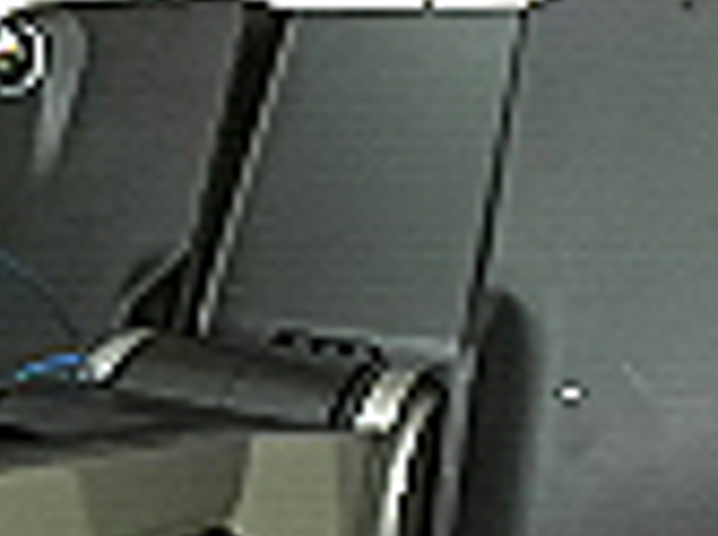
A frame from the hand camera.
The depth at pixel [307, 99] is 539mm.
Pixel [168, 21] sits 551mm from the camera.
The depth of pixel [488, 280] is 423mm.
From where the picture was taken, pixel [497, 229] is about 430mm away.
